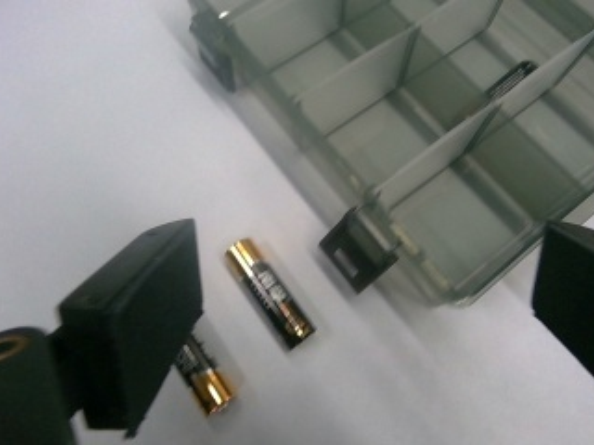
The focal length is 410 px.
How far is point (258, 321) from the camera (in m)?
0.17
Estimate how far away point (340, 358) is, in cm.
16.7
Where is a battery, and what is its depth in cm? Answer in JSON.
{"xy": [253, 273], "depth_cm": 17.5}
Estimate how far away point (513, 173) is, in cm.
17.3
